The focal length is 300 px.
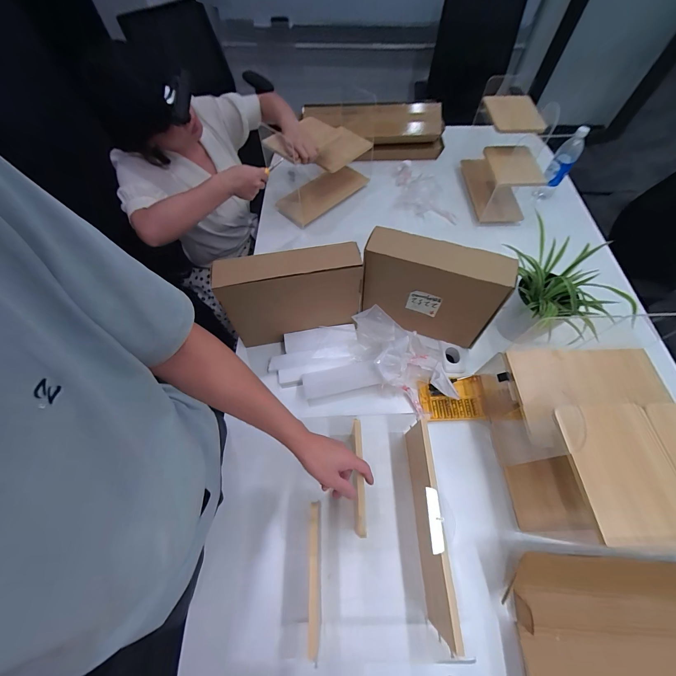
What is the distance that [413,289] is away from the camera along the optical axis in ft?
2.316

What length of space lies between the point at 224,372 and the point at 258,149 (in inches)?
36.17

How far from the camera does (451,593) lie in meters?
0.568

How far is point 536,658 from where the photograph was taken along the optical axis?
53.0 cm

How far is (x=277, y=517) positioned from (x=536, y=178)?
1.238 meters

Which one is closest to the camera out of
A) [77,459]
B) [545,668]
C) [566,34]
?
[77,459]

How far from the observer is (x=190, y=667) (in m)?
0.512

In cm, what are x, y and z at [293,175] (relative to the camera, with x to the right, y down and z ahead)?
(-17.4, -63.7, 117.1)

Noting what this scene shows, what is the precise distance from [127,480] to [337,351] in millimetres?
568

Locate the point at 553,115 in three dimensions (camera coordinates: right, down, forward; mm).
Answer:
(605, -624, 835)

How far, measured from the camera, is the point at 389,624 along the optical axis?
0.548 meters

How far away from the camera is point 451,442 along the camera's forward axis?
28.22 inches

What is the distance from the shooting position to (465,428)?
2.346ft

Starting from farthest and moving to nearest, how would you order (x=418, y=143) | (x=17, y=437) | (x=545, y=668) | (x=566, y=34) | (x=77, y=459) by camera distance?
(x=566, y=34), (x=418, y=143), (x=545, y=668), (x=77, y=459), (x=17, y=437)

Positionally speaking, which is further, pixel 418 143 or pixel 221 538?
pixel 418 143

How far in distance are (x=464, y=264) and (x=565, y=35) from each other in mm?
2054

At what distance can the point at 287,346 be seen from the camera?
80.5 cm

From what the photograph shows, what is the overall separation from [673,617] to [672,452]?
1.163ft

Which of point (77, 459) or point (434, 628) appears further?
point (434, 628)

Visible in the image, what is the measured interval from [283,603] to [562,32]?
8.972ft

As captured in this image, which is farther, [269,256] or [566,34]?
[566,34]

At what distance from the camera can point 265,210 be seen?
1152mm

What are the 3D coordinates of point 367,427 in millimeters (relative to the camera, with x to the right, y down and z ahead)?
(72, 218, 729)
